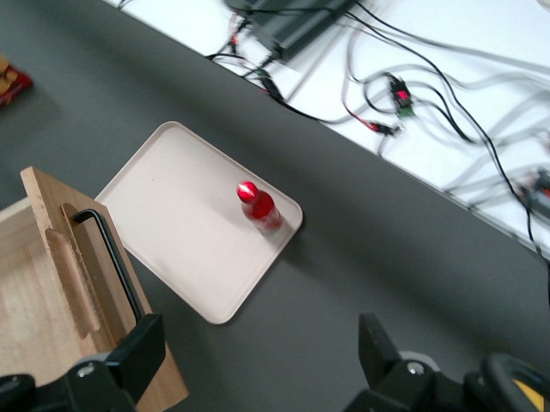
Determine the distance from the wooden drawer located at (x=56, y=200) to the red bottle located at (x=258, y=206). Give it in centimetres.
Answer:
25.8
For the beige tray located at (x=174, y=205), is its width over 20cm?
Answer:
yes
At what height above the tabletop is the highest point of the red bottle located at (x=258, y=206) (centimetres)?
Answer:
18.4
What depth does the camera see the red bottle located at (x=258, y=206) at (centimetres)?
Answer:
50.6
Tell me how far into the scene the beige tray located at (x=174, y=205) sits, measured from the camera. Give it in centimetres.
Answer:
68.0
